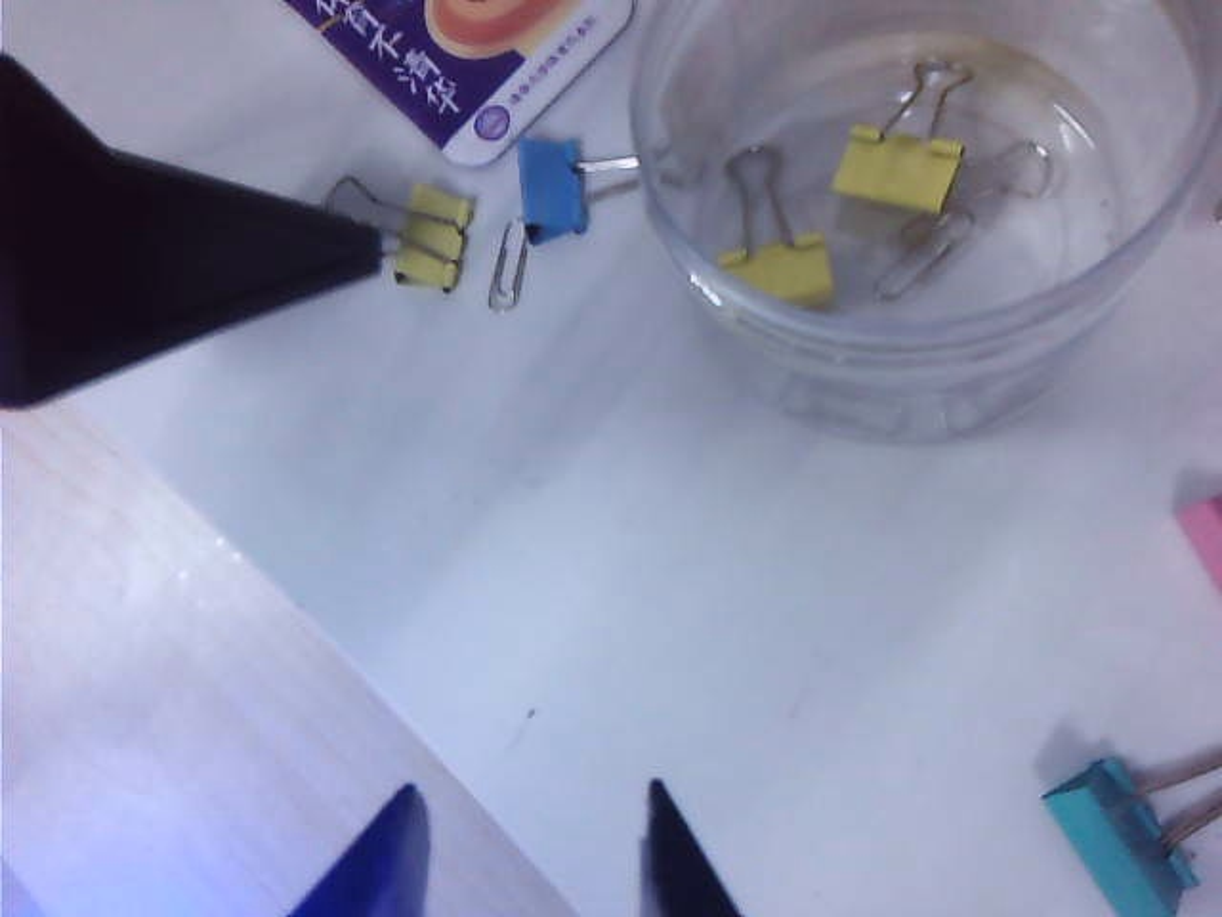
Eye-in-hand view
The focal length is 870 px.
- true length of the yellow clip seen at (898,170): 2.5 cm
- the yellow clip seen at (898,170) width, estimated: 1.7 cm
